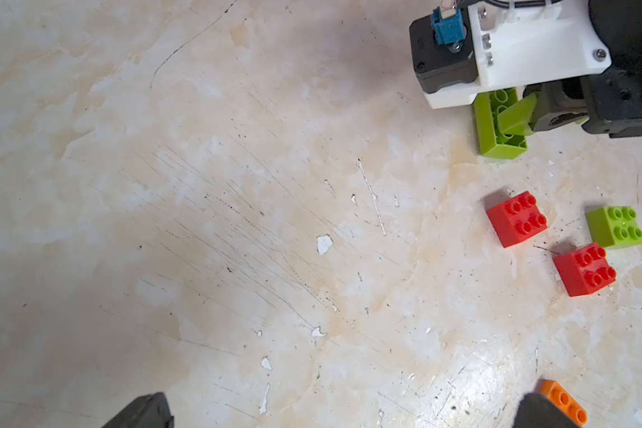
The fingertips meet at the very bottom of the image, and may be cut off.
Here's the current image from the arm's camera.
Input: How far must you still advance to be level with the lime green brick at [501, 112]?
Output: The remaining forward travel before the fingers are even with the lime green brick at [501, 112] is 242 millimeters.
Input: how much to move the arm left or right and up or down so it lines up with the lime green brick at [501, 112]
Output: Aligning the claw with the lime green brick at [501, 112] in the gripper frame takes 135 millimeters to the right and 13 millimeters up.
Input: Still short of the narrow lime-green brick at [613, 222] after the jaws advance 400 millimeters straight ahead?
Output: No
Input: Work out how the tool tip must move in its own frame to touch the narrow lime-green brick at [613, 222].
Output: Using the gripper's own axes, the move from the fingertips to the narrow lime-green brick at [613, 222] is 233 millimeters to the right, 67 millimeters down and 212 millimeters forward.
